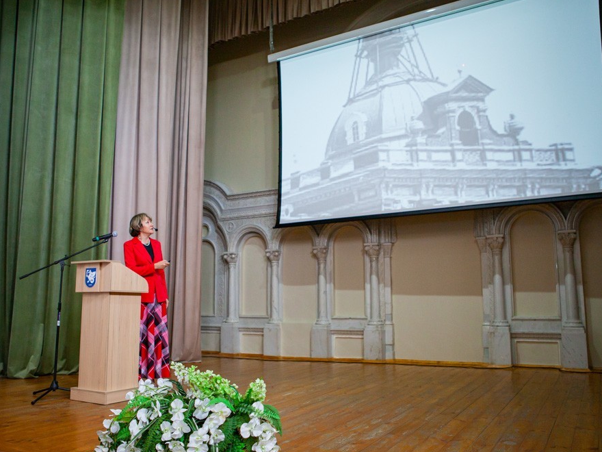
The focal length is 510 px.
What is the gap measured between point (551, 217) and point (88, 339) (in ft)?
14.3

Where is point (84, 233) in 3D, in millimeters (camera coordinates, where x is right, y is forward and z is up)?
(-2199, 5166, -80)

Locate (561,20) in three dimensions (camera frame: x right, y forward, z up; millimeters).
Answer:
(2510, 4944, 1975)

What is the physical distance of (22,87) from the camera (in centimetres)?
514

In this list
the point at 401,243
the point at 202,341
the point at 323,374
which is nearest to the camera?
the point at 323,374

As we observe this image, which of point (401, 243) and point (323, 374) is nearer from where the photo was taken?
point (323, 374)

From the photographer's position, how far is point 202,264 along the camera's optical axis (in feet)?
23.4

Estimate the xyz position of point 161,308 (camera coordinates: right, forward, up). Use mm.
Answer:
(-1197, 4377, -709)

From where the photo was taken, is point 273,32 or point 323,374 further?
point 273,32

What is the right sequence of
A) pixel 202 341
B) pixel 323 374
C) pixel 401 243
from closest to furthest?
1. pixel 323 374
2. pixel 401 243
3. pixel 202 341

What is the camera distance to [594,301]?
4.90 metres

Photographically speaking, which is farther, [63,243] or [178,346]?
[178,346]

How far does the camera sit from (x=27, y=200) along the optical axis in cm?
493

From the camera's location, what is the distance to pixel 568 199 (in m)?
4.70

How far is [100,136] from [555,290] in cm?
489

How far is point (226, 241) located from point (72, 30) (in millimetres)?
3073

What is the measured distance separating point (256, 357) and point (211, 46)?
4.42m

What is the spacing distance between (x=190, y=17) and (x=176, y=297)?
11.6 ft

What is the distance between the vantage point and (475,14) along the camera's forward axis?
17.7 ft

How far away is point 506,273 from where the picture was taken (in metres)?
5.25

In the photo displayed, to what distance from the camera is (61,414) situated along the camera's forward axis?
3147 millimetres

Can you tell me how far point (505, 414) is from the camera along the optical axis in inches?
121

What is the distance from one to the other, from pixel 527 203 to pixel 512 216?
17.3 inches
